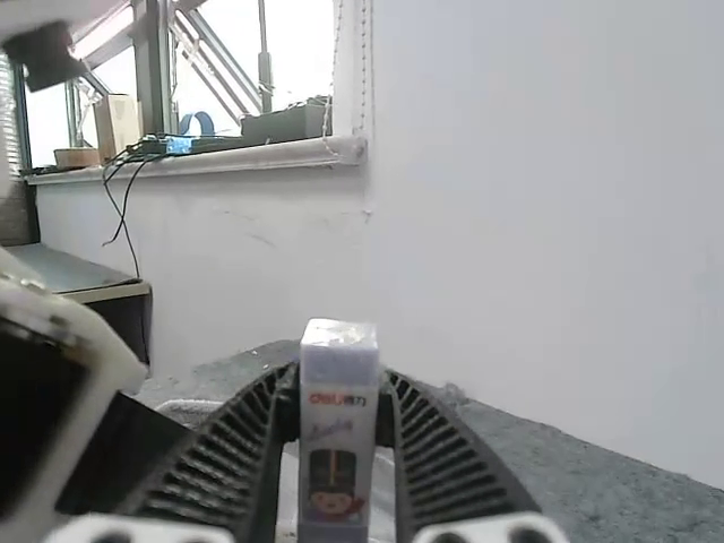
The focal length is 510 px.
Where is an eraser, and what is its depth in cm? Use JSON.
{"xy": [336, 419], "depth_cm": 11.6}
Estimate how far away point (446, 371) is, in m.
0.572
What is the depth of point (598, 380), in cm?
45.1
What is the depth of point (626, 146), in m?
0.415
